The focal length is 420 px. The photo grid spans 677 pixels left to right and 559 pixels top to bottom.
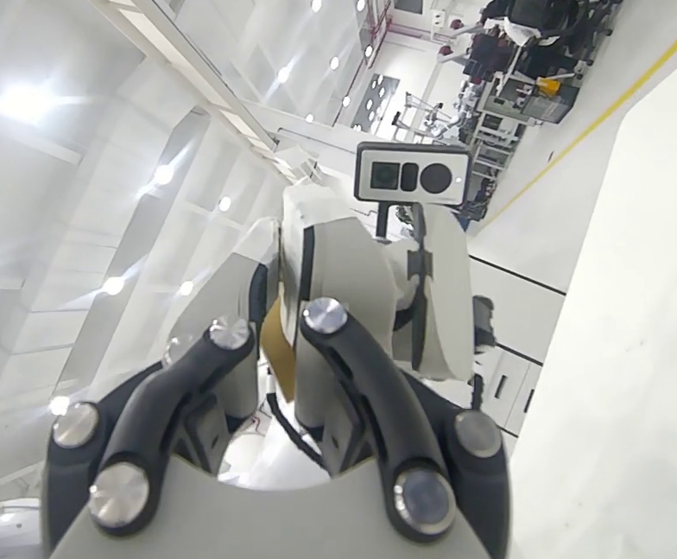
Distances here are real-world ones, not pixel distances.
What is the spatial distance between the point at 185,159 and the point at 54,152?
1.606m

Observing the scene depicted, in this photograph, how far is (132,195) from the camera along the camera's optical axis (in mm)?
3587

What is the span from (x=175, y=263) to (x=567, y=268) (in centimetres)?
380.0

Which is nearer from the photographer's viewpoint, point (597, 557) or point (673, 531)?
point (673, 531)

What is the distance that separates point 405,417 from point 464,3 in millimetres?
7484

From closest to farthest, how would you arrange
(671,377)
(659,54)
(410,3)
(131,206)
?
(671,377), (659,54), (131,206), (410,3)

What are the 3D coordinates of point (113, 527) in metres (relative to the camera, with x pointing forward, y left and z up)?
(0.054, 0.029, -0.033)

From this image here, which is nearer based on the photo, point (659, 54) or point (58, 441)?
point (58, 441)

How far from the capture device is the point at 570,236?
3133mm

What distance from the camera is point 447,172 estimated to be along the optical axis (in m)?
0.244

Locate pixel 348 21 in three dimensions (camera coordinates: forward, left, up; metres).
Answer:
(5.923, -0.241, 3.905)

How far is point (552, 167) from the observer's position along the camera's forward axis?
424.9cm

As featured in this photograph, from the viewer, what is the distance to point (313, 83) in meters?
6.043

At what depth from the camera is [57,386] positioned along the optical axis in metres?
3.979

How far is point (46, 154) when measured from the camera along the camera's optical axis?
2695mm

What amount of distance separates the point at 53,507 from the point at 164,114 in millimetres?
4051

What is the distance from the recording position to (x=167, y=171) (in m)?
4.169

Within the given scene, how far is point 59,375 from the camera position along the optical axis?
3839mm

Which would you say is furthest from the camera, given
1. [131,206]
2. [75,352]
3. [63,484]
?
[75,352]

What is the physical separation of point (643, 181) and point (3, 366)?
414.8 centimetres

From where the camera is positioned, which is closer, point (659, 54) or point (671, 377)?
point (671, 377)

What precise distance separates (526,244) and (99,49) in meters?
4.039

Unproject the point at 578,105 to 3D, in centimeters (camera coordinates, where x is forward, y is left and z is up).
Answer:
(429.9, -239.2, 172.1)
